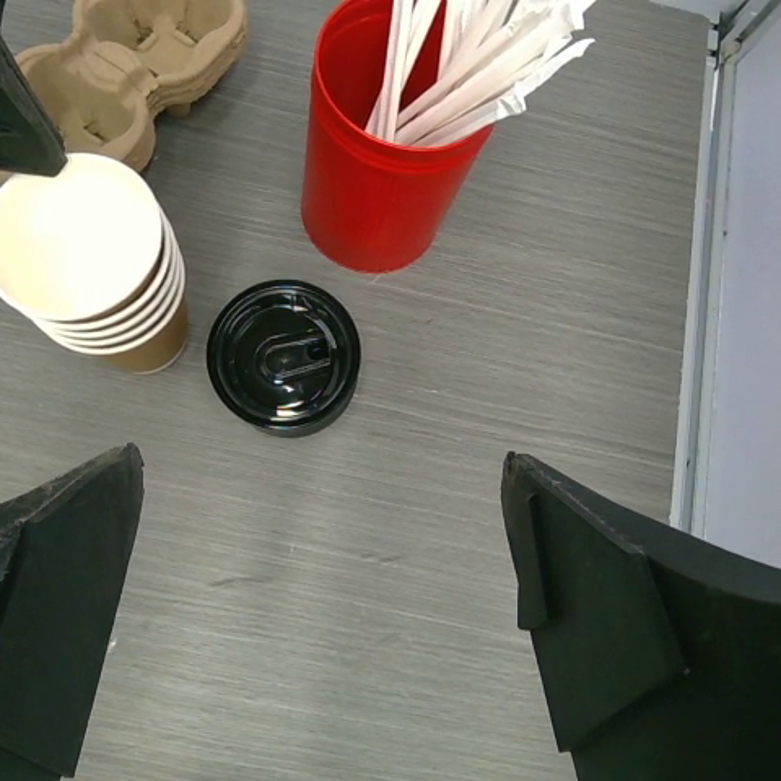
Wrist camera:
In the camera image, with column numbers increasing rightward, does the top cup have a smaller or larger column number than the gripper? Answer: smaller
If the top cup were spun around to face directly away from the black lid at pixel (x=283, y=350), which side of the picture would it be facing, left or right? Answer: left
